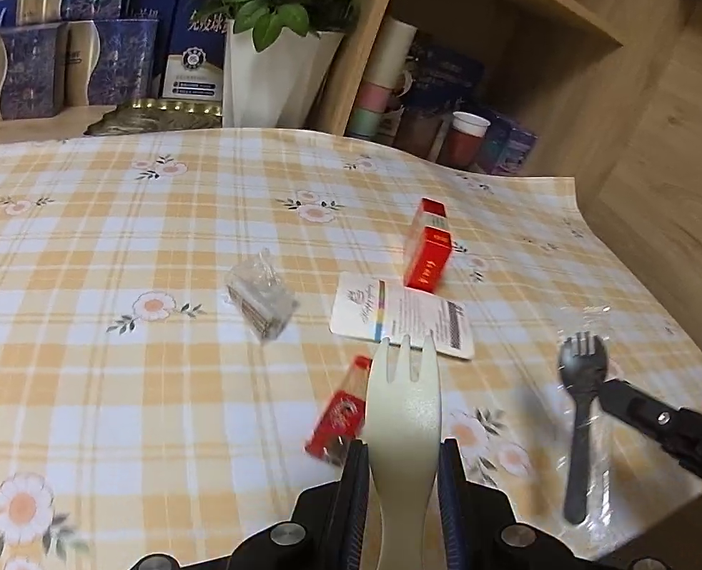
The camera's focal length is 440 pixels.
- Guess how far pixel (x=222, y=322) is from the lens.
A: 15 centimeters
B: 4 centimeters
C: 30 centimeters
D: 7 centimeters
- C
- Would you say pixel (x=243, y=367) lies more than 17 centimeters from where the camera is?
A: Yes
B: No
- A
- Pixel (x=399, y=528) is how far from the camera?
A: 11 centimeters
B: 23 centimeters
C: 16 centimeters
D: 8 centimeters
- A
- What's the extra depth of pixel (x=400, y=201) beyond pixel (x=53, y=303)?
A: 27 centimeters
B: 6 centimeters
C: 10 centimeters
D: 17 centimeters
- A
